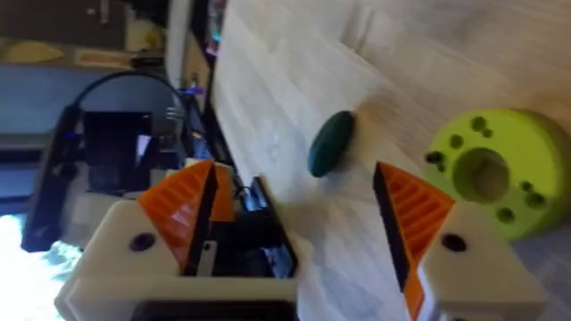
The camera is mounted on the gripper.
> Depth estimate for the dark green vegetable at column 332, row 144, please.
35.4 cm
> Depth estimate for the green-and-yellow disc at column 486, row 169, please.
22.0 cm
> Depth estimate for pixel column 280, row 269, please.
50.0 cm
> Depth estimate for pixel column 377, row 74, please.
32.0 cm
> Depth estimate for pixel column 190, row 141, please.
104.4 cm
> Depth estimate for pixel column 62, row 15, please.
231.5 cm
